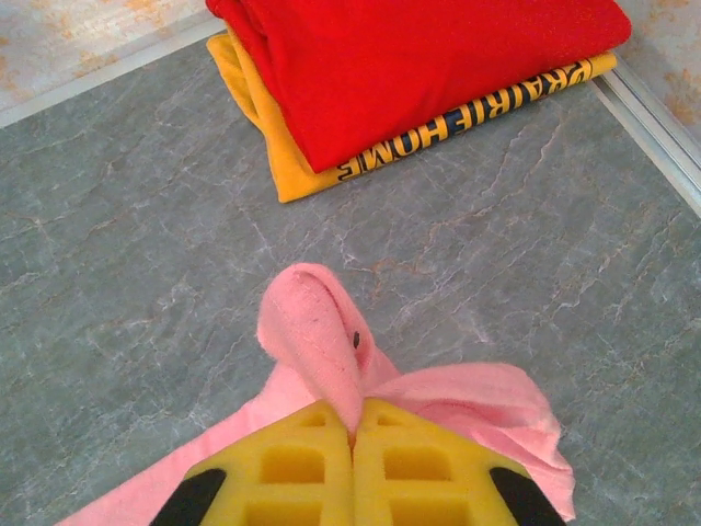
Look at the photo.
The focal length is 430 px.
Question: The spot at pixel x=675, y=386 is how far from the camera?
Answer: 251 mm

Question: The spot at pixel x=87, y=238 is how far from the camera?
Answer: 321 mm

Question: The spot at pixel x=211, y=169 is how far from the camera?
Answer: 330 mm

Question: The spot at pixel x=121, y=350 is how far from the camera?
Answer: 291 mm

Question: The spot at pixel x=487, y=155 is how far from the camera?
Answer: 311 mm

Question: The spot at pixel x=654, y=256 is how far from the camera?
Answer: 276 mm

